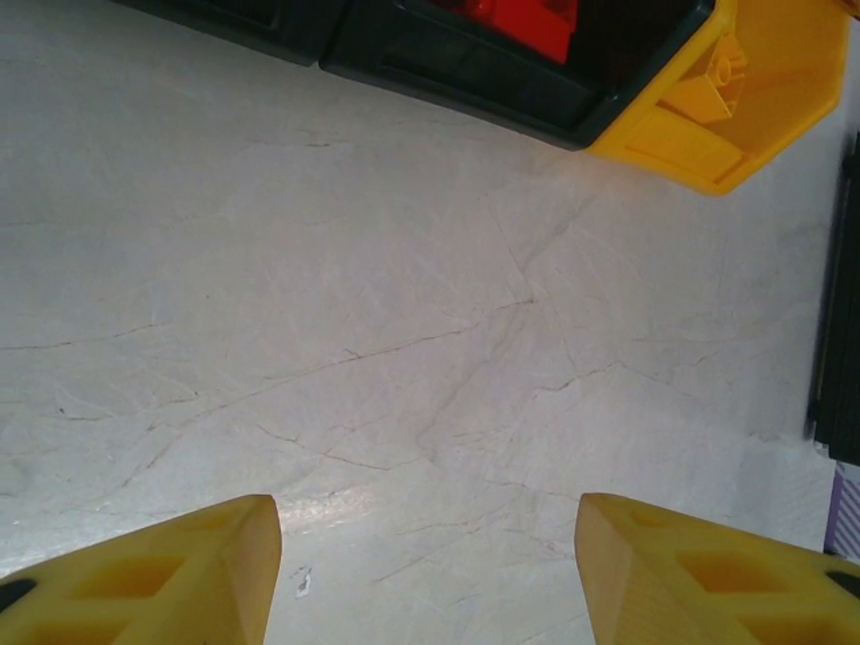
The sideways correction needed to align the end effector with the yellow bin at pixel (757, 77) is 174 mm right.
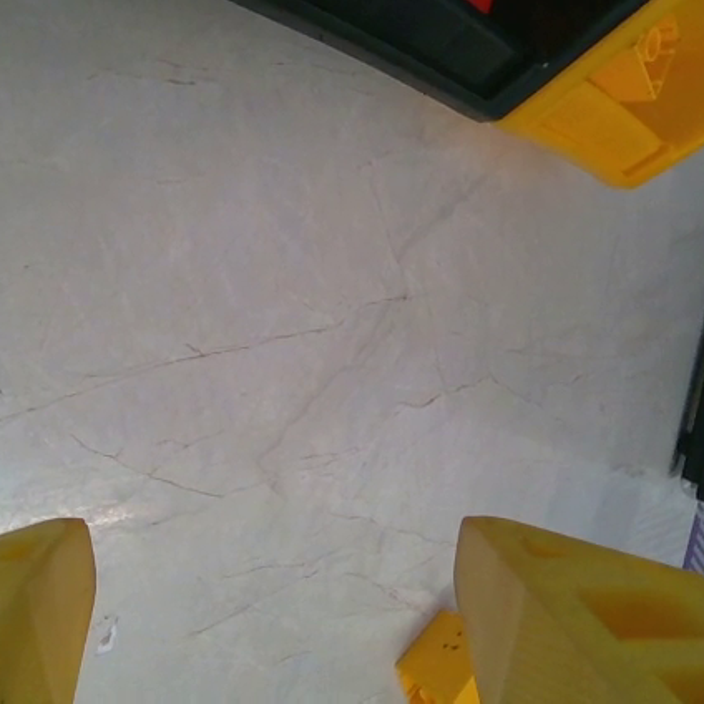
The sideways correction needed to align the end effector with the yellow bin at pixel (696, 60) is 186 mm right.
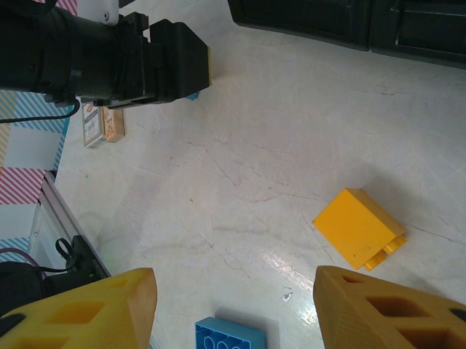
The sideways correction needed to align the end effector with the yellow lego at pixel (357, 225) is 73 mm right.
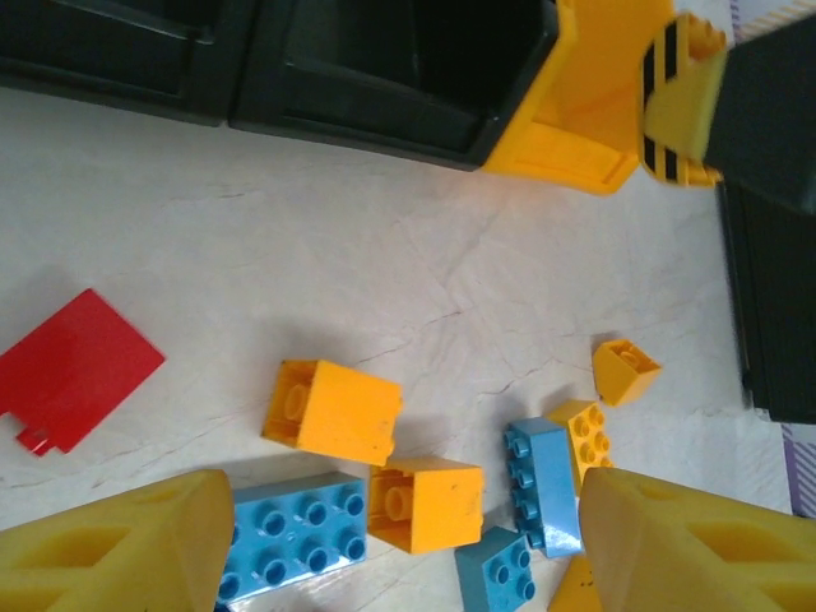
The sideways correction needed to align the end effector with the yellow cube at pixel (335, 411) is 24 mm left.
